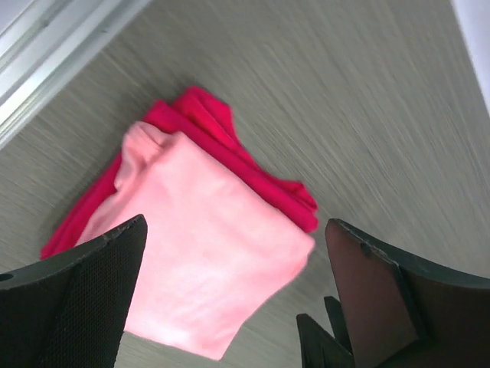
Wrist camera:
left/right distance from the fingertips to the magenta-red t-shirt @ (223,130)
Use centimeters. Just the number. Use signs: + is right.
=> -1.8
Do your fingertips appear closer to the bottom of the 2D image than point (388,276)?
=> no
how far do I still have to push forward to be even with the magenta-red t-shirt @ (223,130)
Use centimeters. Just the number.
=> 15.6
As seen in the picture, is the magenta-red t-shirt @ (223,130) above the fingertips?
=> yes
